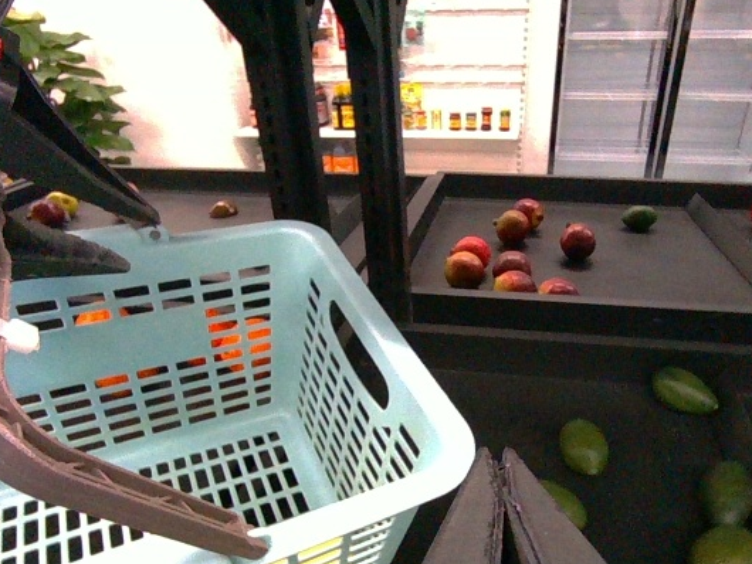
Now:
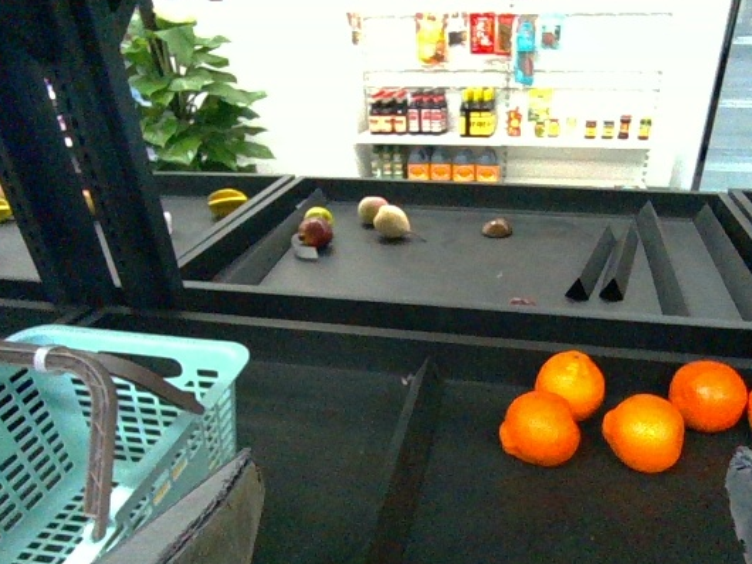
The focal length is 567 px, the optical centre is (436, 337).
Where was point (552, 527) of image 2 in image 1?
hidden
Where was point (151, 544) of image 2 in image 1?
on the gripper
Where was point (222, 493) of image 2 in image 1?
on the gripper
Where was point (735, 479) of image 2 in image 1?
on the gripper
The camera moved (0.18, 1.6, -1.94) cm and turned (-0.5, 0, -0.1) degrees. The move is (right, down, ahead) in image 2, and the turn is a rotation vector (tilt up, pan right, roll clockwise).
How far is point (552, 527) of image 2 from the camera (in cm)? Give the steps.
In image 1: hidden, so can't triangulate
Depth by eye ≈ 62.1 cm
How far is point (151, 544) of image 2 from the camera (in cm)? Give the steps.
In image 1: it moves with the camera, so can't triangulate
Depth by eye ≈ 7.4 cm
